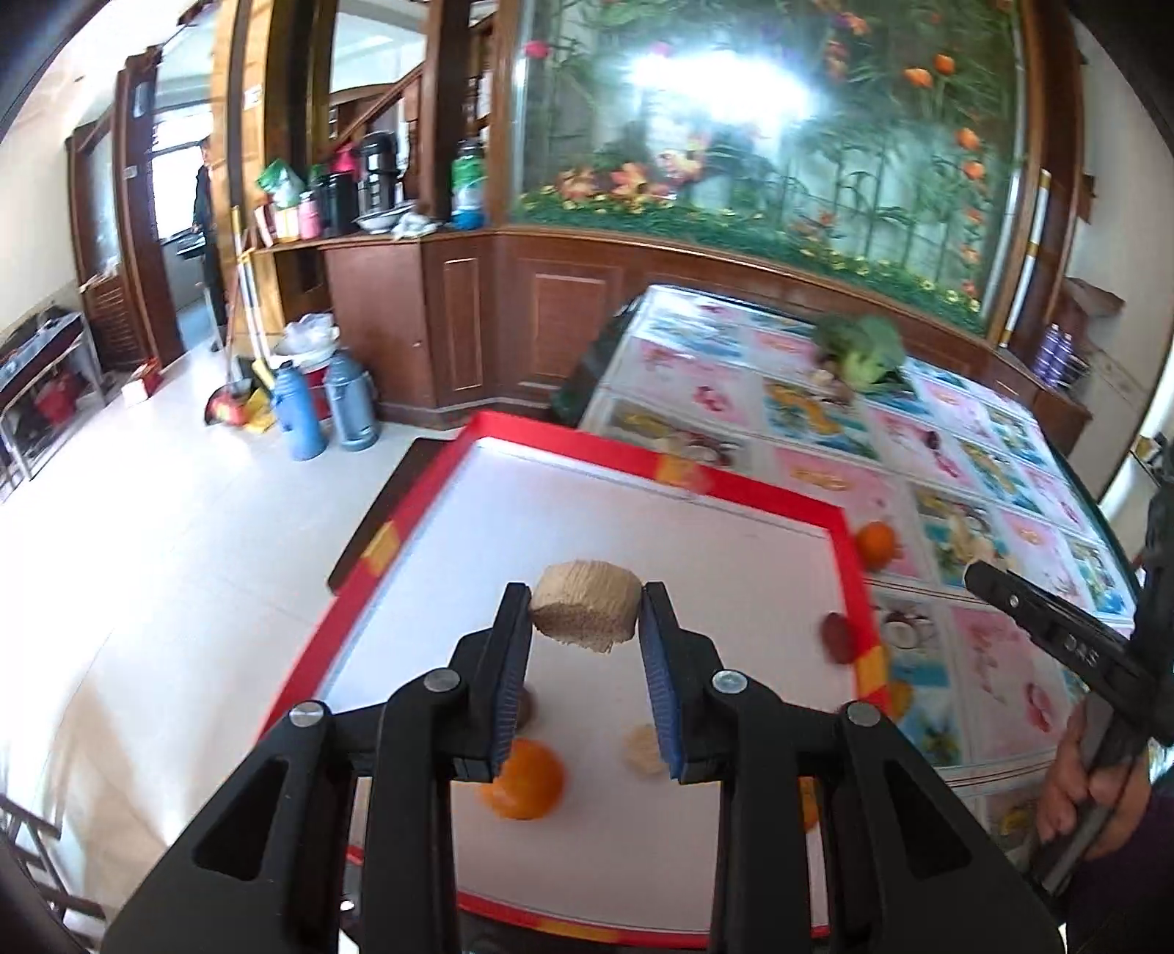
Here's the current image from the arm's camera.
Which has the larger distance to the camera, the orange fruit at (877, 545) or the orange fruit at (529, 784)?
The orange fruit at (877, 545) is the farther one.
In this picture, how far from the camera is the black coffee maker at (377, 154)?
It's 119.1 cm away.
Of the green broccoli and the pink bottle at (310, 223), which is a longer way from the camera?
Looks like the pink bottle.
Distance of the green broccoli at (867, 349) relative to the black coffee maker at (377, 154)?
They're about 167.5 cm apart.
